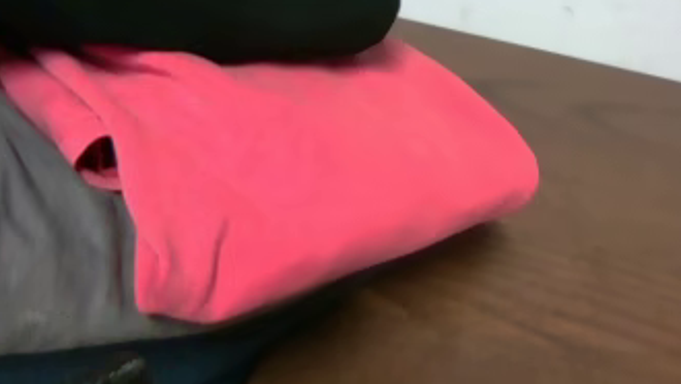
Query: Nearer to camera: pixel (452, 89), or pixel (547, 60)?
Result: pixel (452, 89)
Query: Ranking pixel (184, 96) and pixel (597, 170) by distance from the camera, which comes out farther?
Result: pixel (597, 170)
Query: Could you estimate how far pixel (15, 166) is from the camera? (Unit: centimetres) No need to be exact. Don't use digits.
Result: twenty centimetres
